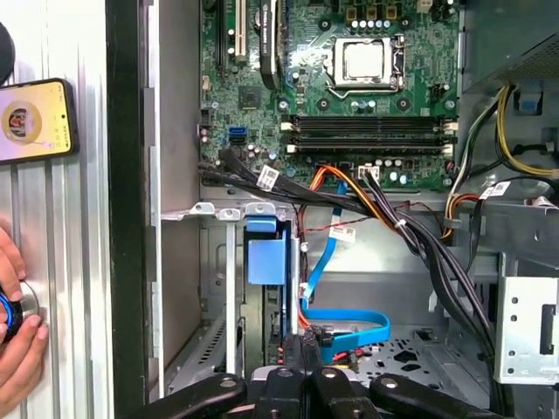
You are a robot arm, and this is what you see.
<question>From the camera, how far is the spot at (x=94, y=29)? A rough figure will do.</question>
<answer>Somewhere near 36 centimetres.</answer>
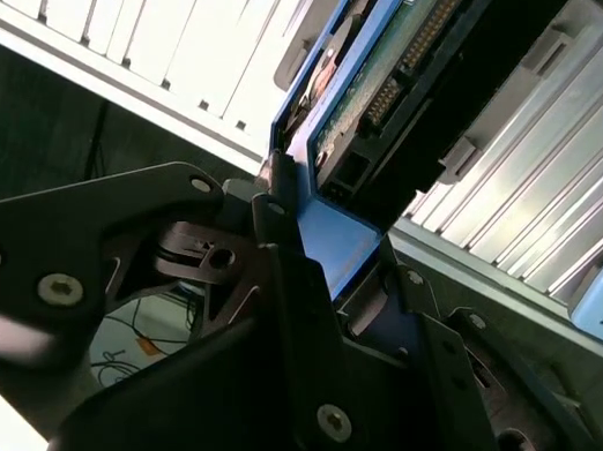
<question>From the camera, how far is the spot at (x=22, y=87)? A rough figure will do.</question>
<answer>Somewhere near 123 centimetres.</answer>
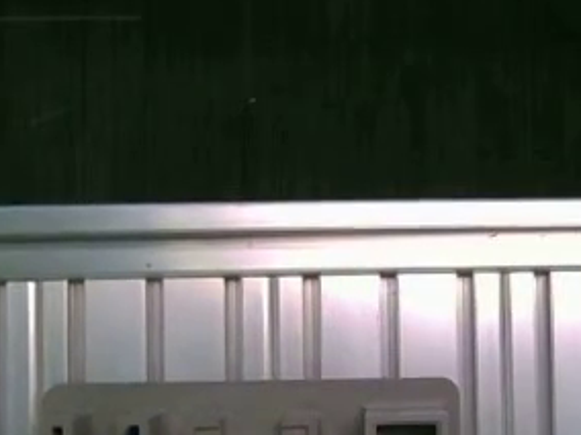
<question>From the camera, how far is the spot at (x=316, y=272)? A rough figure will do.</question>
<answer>Somewhere near 42 centimetres.</answer>
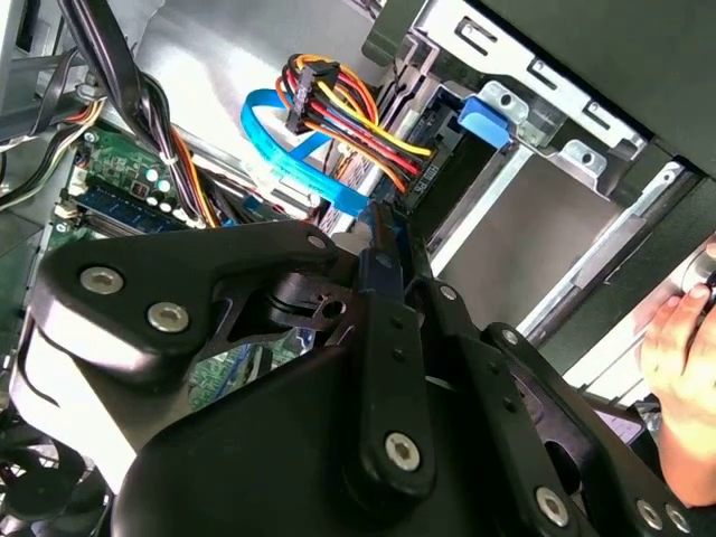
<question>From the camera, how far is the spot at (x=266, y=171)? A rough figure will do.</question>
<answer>Somewhere near 25 centimetres.</answer>
